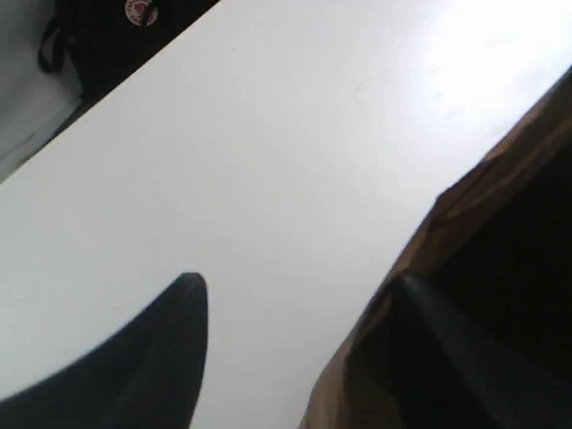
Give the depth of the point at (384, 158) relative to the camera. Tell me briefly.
Maybe 17.6 inches.
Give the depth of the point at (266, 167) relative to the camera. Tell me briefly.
Maybe 17.4 inches.
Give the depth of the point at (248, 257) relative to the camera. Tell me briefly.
Maybe 16.2 inches.
